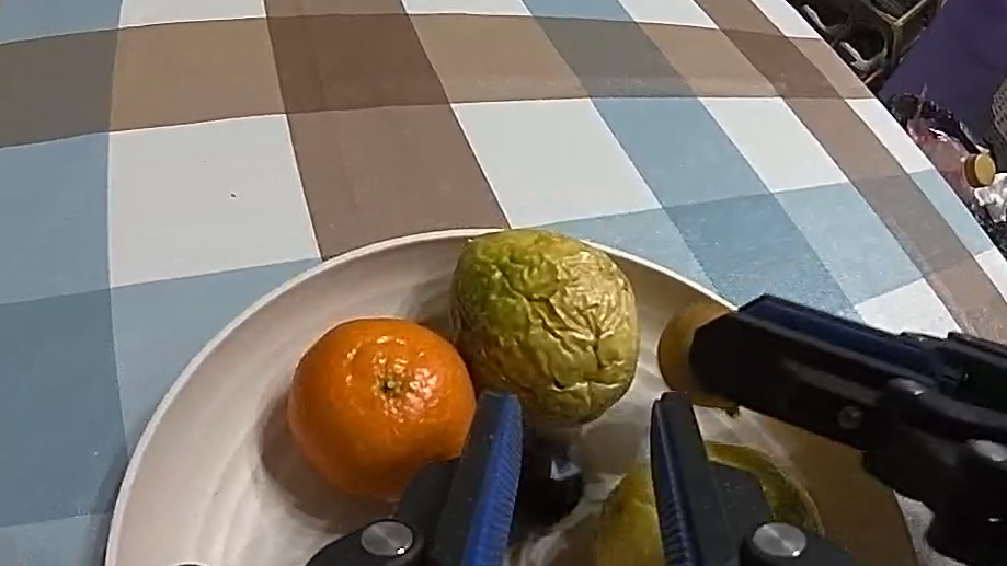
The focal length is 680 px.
> From the viewpoint of someone facing the lens, which side is the round orange at (384, 402) on when compared to the wrinkled green fruit at (541, 303), left or right?
right
> Keeping the wrinkled green fruit at (541, 303) visible while masking the round orange at (384, 402), from which side of the image should a card slide in: right or left?
left
